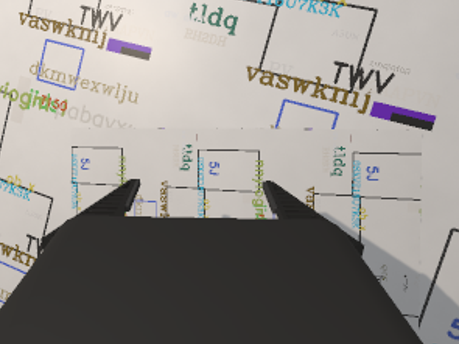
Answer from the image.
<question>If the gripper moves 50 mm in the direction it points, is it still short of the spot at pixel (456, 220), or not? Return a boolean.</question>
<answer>false</answer>
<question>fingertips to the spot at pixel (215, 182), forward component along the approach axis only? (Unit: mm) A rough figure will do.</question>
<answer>70</answer>
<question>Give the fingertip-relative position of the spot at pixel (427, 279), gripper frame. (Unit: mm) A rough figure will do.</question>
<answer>right by 172, down by 92 and forward by 23</answer>
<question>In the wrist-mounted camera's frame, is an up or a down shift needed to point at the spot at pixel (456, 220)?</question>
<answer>down</answer>
